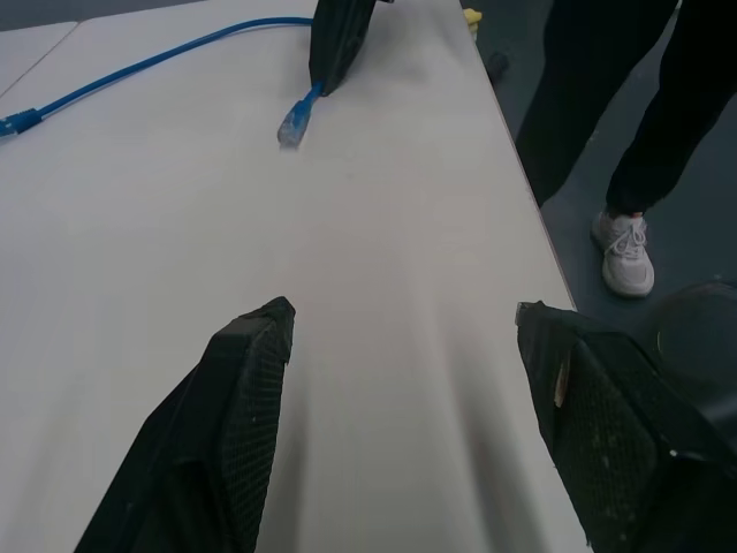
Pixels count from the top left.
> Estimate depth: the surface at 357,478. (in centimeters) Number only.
13.7
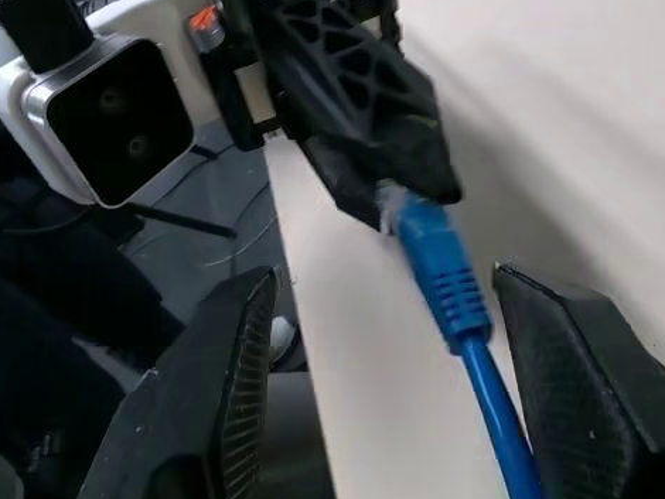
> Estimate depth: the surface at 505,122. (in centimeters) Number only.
23.7
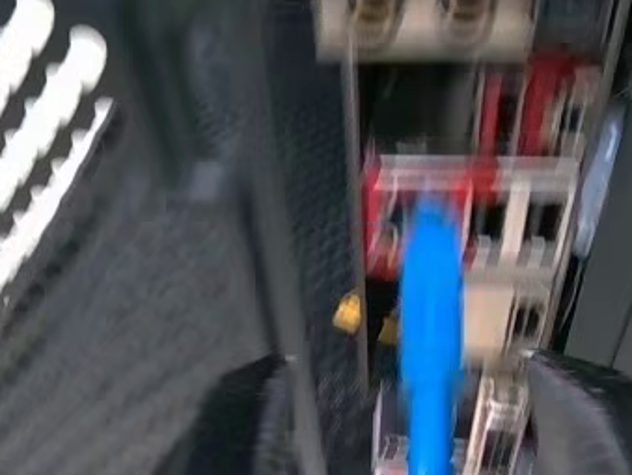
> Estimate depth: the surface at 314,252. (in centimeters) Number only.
14.6
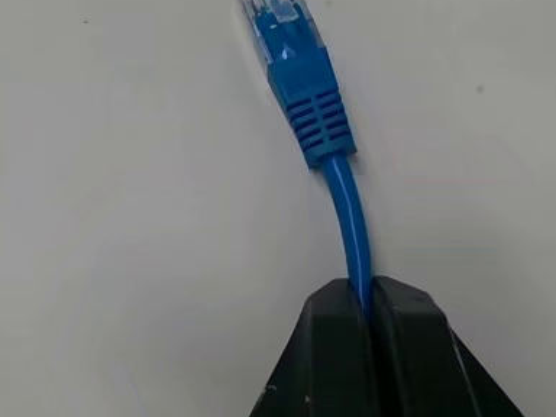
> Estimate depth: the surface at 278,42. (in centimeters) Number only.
11.0
